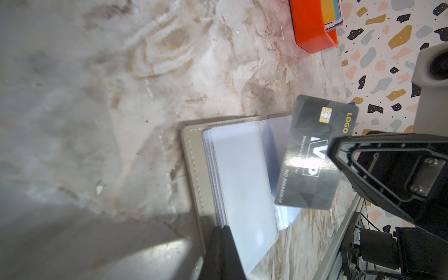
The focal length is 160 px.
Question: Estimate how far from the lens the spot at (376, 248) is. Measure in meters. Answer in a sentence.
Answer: In this image, the depth of the spot at (376, 248) is roughly 0.313 m.

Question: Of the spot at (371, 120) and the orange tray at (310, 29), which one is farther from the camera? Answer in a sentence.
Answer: For the orange tray at (310, 29) versus the spot at (371, 120), the deeper object is the spot at (371, 120).

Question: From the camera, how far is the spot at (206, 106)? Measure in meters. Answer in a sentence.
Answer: The spot at (206, 106) appears at a camera distance of 0.110 m.

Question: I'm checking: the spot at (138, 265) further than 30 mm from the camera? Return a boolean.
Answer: True

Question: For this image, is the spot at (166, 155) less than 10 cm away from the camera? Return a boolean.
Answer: True

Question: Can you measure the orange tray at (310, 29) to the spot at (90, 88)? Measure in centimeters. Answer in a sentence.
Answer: The straight-line distance between the orange tray at (310, 29) and the spot at (90, 88) is 28.3 cm.

